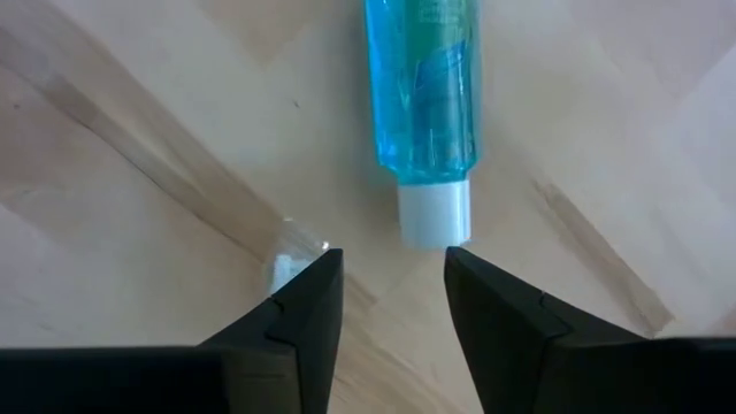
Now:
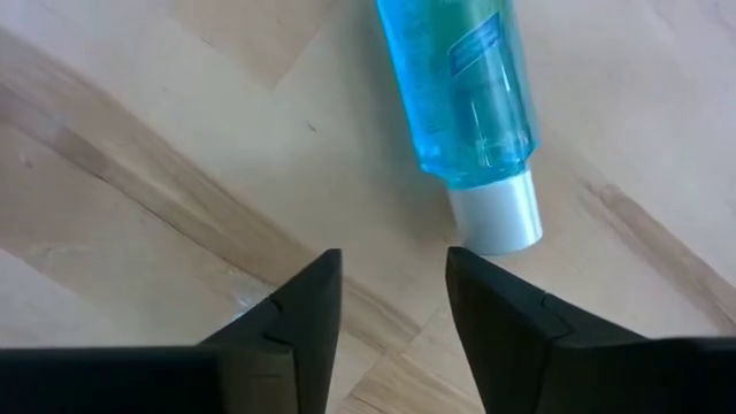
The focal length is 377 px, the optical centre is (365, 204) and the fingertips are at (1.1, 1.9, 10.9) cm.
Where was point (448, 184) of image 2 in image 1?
[398, 180]
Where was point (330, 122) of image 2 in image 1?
[312, 101]
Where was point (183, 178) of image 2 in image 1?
[170, 137]
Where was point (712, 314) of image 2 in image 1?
[628, 308]
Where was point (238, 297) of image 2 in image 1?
[216, 258]
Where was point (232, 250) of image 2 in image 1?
[210, 209]
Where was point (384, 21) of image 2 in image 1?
[369, 26]
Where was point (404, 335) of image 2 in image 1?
[362, 305]
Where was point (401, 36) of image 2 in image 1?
[380, 44]
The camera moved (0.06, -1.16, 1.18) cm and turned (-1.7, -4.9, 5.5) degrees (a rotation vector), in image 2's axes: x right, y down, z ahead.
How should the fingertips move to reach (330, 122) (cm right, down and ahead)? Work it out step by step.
In image 1: (312, 101)
Lens distortion: small
Without the rotation = (312, 101) rotated by (1.7, 4.9, -5.5) degrees = (334, 94)
Shift in y = 94 − 122 = -28 px
Pixels from centre = 94 − 204 = -110 px
Depth = (focal length × move down − pixels from centre × move ahead) ÷ shift = (377 × (-1.16) − (-110) × 1.18) ÷ (-28) = (-437.32 − (-129.8)) ÷ (-28) = -307.52 ÷ (-28) = 11.0 cm
Right of the camera = (x − centre x) × depth ÷ focal length = (330 − 365) × 11.0 ÷ 377 = -1.0 cm
Down from the camera = (y − centre y) × depth ÷ focal length = (122 − 204) × 11.0 ÷ 377 = -2.4 cm
From the fingertips = (right, down, depth) − fingertips = (-1.0, -2.4, 11.0) − (1.1, 1.9, 10.9) = (-2.1, -4.3, 0.1) cm
Would the fingertips close on that exact spot? no
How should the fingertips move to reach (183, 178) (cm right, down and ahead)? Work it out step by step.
In image 1: (170, 137)
Lens distortion: small
Without the rotation = (170, 137) rotated by (1.7, 4.9, -5.5) degrees = (203, 145)
Shift in y = 145 − 178 = -33 px
Pixels from centre = 145 − 204 = -59 px
Depth = (focal length × move down − pixels from centre × move ahead) ÷ shift = (377 × (-1.16) − (-59) × 1.18) ÷ (-33) = (-437.32 − (-69.62)) ÷ (-33) = -367.7 ÷ (-33) = 11.1 cm
Right of the camera = (x − centre x) × depth ÷ focal length = (183 − 365) × 11.1 ÷ 377 = -5.4 cm
Down from the camera = (y − centre y) × depth ÷ focal length = (178 − 204) × 11.1 ÷ 377 = -0.8 cm
From the fingertips = (right, down, depth) − fingertips = (-5.4, -0.8, 11.1) − (1.1, 1.9, 10.9) = (-6.5, -2.7, 0.2) cm
Would the fingertips close on that exact spot? no
